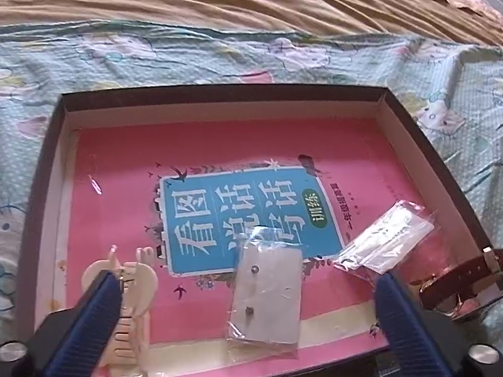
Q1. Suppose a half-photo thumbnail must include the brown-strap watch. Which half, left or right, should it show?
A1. right

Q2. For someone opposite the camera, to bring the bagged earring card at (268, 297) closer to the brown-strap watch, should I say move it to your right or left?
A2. left

